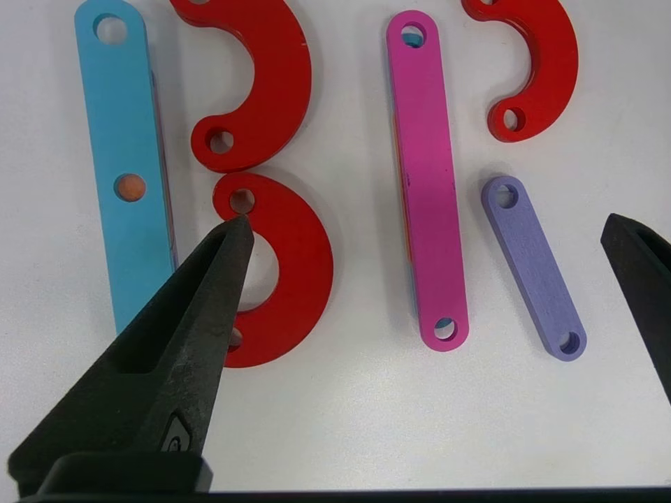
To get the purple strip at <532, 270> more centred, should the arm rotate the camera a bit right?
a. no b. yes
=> b
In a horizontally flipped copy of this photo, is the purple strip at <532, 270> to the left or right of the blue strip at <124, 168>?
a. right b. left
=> b
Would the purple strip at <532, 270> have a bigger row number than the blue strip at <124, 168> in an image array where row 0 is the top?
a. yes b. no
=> a
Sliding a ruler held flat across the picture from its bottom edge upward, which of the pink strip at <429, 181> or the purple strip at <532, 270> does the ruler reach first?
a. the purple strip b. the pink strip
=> a
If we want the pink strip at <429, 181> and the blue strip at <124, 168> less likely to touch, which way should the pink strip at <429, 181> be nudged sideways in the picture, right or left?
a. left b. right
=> b
